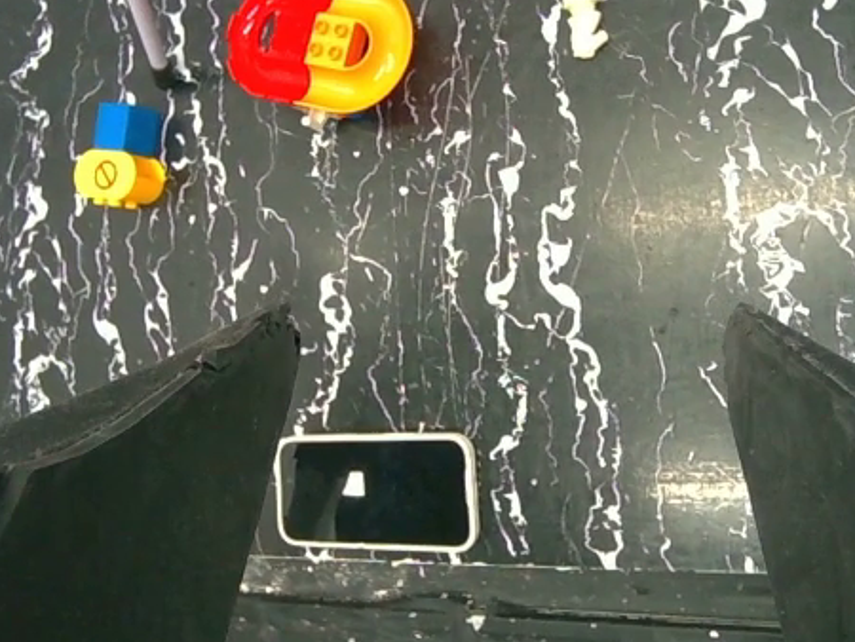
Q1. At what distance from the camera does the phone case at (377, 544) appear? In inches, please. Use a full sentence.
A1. The phone case at (377, 544) has a depth from the camera of 20.1 inches.

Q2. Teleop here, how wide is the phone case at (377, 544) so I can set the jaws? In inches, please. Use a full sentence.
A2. From the image, the width of the phone case at (377, 544) is estimated at 3.1 inches.

